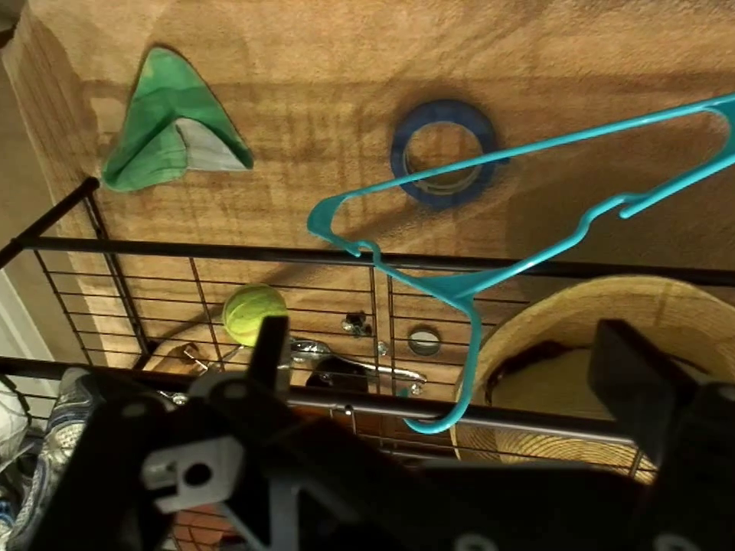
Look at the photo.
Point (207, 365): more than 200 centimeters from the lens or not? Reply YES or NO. NO
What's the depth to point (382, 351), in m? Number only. 0.790
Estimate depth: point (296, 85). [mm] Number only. 582
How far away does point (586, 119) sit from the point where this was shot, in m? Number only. 0.557
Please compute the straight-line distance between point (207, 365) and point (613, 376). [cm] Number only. 79.7
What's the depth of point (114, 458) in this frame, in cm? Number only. 9.1
